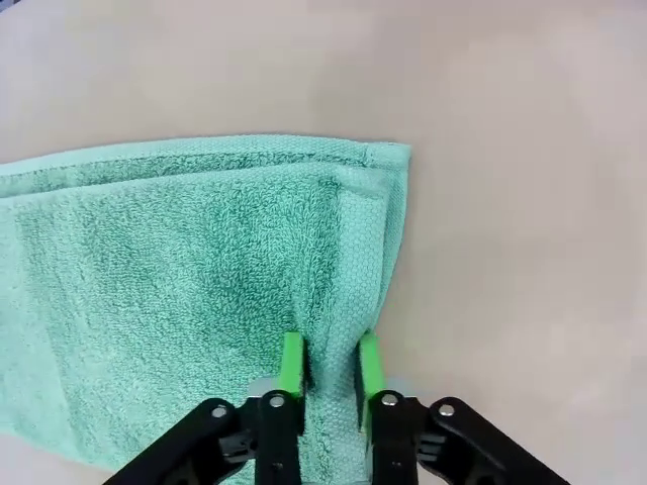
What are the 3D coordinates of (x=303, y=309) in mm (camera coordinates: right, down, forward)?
(-8, 22, 137)

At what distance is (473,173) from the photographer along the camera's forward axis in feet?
0.464

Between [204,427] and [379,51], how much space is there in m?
0.147

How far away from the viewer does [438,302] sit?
154 mm

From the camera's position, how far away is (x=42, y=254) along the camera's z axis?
0.136 meters

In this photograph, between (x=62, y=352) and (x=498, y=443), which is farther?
(x=62, y=352)

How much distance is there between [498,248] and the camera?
148 mm

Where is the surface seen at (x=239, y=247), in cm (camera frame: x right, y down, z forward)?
(-3.2, -0.1, 13.4)

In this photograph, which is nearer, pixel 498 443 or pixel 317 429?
pixel 498 443

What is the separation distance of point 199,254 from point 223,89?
0.068 meters

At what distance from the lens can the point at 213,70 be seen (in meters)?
0.135

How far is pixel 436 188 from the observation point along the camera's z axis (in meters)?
0.143

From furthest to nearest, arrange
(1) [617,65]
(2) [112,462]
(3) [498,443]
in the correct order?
(2) [112,462]
(1) [617,65]
(3) [498,443]

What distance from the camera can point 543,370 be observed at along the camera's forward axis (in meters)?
0.160

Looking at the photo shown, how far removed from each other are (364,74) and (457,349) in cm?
12.7

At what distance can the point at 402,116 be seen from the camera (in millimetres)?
138

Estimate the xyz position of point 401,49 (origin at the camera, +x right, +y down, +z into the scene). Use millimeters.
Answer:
(31, -82, 132)

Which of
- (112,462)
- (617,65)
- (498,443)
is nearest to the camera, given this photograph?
(498,443)

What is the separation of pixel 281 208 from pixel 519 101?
0.364 ft

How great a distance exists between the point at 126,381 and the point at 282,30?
0.169m

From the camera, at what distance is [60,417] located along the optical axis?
6.06 inches

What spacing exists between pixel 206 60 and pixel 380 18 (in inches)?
2.93
